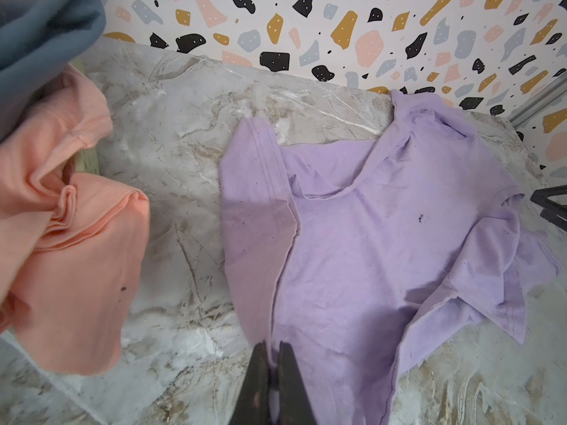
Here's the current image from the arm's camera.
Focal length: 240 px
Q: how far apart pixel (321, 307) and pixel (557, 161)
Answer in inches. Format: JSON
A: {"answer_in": 28.6}
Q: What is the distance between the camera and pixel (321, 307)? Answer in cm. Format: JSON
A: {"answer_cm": 27.8}
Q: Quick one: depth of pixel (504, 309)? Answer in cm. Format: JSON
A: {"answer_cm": 32.7}
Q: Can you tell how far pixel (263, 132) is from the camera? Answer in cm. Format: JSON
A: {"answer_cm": 32.2}
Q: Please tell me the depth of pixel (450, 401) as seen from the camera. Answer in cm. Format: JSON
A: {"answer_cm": 27.5}
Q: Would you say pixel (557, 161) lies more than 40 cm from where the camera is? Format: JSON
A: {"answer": true}
